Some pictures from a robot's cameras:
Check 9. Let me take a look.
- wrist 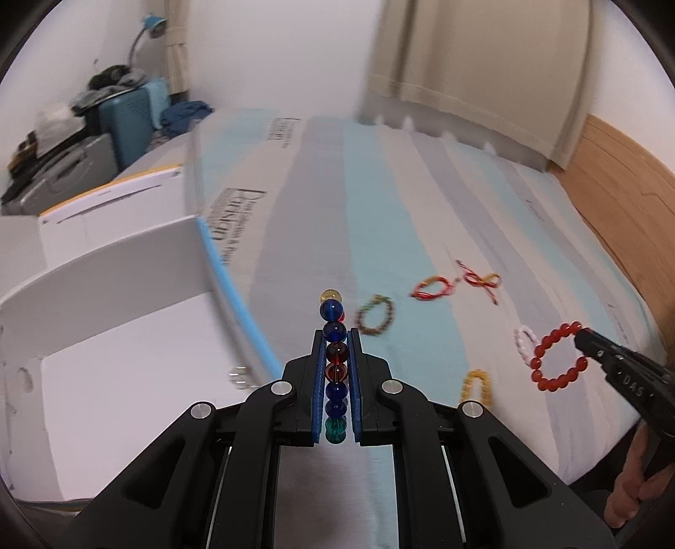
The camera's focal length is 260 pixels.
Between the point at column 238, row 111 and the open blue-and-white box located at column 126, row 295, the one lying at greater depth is the point at column 238, row 111.
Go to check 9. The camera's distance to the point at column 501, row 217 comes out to sixty-eight centimetres.
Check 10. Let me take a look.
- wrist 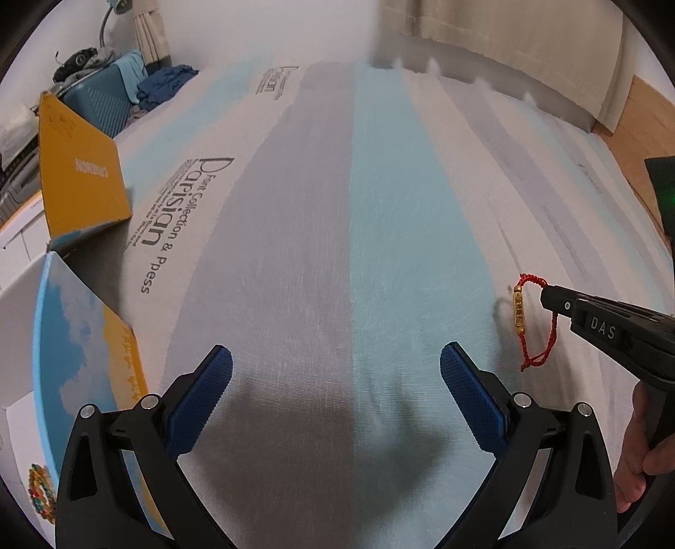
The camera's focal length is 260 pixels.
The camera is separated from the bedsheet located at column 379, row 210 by twenty-nine centimetres.
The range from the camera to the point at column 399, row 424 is sixteen centimetres.
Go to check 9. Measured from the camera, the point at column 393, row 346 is thirty-two centimetres away.
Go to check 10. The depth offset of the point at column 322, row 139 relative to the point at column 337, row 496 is twenty-seven centimetres.
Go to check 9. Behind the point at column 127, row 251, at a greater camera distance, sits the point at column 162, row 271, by five centimetres.
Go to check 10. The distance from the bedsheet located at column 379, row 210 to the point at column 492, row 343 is nineteen centimetres.
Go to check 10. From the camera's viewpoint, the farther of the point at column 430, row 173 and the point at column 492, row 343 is the point at column 430, row 173.
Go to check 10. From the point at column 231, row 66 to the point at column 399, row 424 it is one hundred thirteen centimetres.
